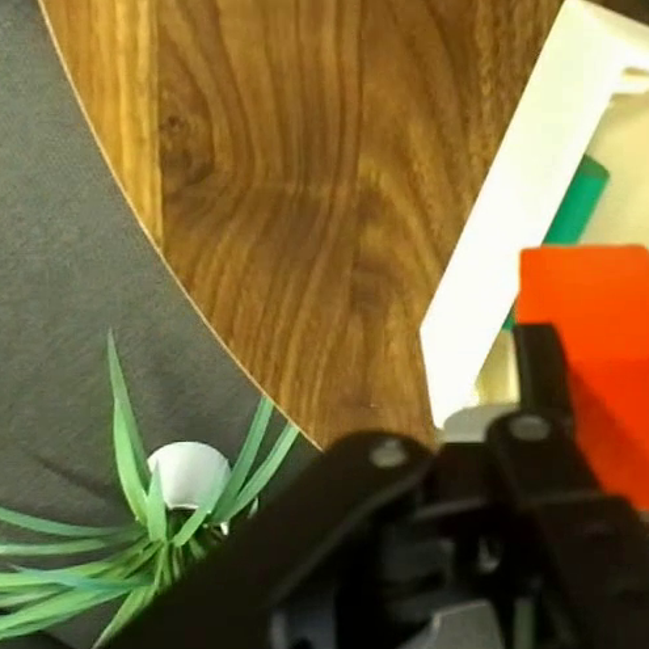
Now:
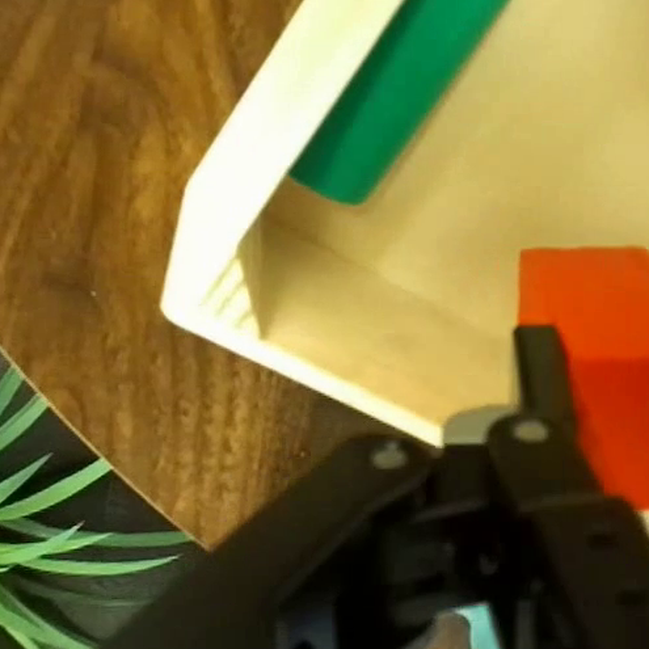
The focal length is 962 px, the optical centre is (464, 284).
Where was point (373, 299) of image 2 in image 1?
hidden
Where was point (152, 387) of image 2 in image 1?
hidden
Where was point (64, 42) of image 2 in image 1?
[336, 262]
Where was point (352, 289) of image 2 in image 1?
hidden
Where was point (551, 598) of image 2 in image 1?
on the gripper
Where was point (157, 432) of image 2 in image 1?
hidden
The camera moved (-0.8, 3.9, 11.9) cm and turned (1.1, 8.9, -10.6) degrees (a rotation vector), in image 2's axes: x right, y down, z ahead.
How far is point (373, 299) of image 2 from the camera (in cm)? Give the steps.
Match in image 1: hidden, so can't triangulate
Depth ~ 23.6 cm
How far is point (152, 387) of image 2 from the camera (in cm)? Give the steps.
Match in image 1: hidden, so can't triangulate
Depth ~ 25.6 cm
